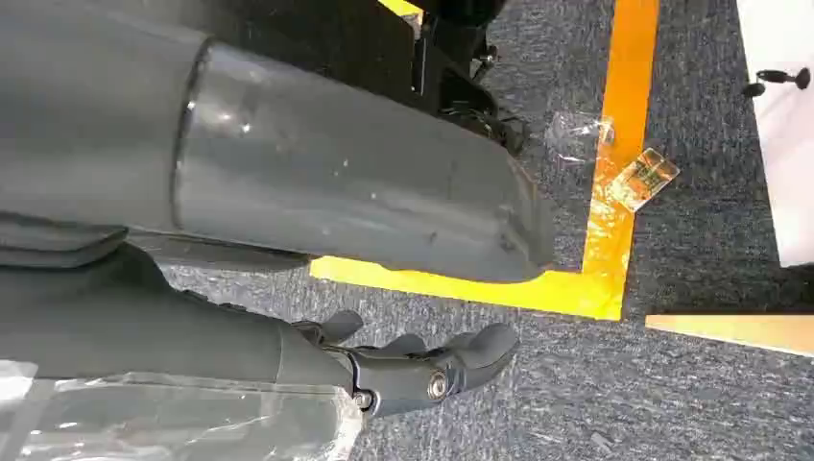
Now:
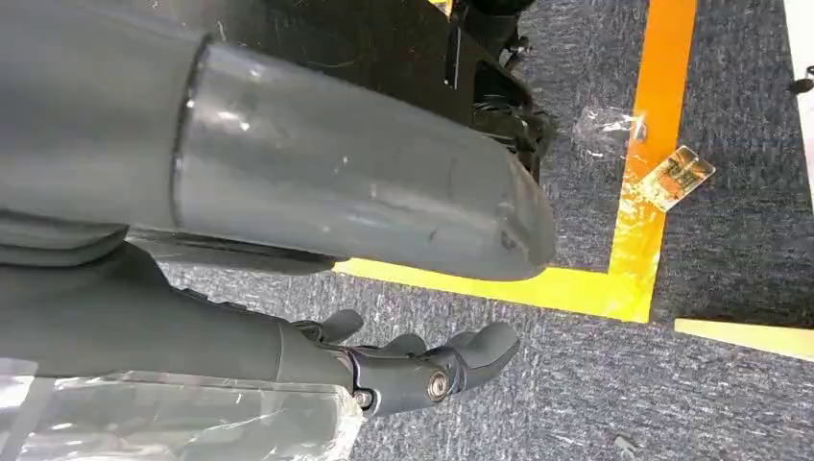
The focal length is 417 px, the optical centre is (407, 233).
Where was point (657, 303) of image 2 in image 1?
[628, 300]
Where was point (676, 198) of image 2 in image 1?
[644, 198]
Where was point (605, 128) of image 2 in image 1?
[575, 132]
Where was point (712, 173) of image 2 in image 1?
[677, 174]
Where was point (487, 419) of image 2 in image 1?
[468, 419]
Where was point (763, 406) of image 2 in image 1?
[730, 398]
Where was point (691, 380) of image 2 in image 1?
[662, 375]
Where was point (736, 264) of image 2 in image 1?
[702, 261]
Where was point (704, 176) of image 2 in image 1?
[669, 177]
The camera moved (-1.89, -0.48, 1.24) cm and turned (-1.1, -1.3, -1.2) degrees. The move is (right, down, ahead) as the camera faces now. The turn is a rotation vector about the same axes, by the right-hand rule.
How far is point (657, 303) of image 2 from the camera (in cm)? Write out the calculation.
Match in image 1: (628, 300)
Lens distortion: small
Without the rotation = (628, 300) rotated by (1.1, 1.3, 1.2) degrees = (638, 297)
Disparity in x = 638 − 657 = -19 px
Pixels from centre = 638 − 407 = 231 px
Depth = (focal length × move right − pixels from centre × move ahead) ÷ disparity = (417 × (-1.89) − 231 × 1.24) ÷ (-19) = (-788.13 − 286.44) ÷ (-19) = -1074.57 ÷ (-19) = 56.6 cm
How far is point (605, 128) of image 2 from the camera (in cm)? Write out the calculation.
Match in image 1: (575, 132)
Lens distortion: small
Without the rotation = (575, 132) rotated by (1.1, 1.3, 1.2) degrees = (589, 126)
Disparity in x = 589 − 605 = -16 px
Pixels from centre = 589 − 407 = 182 px
Depth = (focal length × move right − pixels from centre × move ahead) ÷ disparity = (417 × (-1.89) − 182 × 1.24) ÷ (-16) = (-788.13 − 225.68) ÷ (-16) = -1013.81 ÷ (-16) = 63.4 cm
